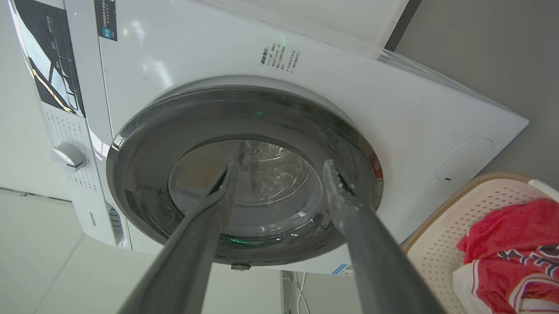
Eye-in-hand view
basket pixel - (480, 209)
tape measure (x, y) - Not in view.
